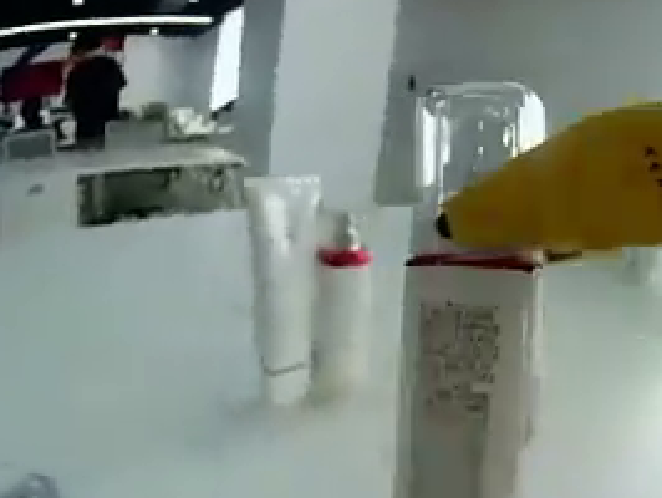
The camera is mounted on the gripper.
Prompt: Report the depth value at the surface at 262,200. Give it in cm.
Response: 37 centimeters

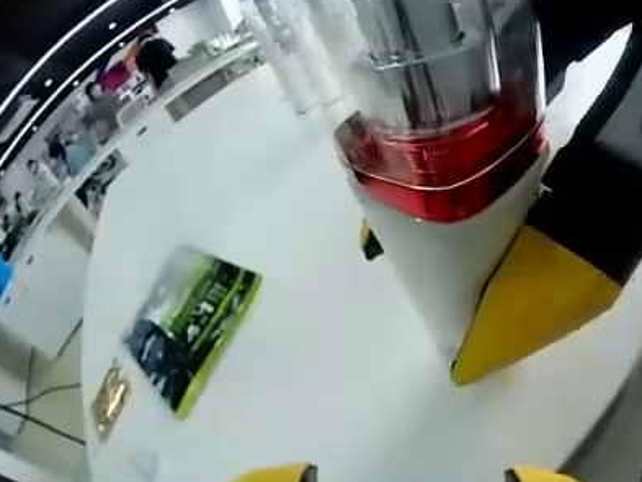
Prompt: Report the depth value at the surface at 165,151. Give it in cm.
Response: 75 centimeters

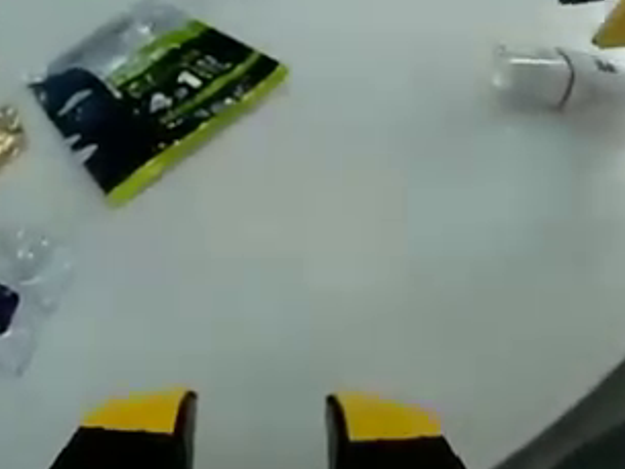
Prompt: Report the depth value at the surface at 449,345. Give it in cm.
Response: 15 centimeters

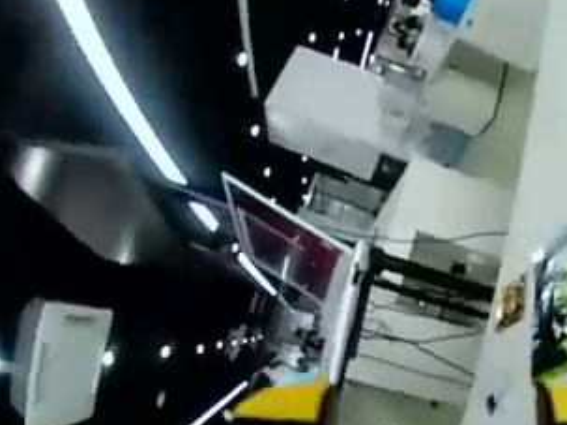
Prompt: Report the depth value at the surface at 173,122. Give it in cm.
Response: 375 centimeters

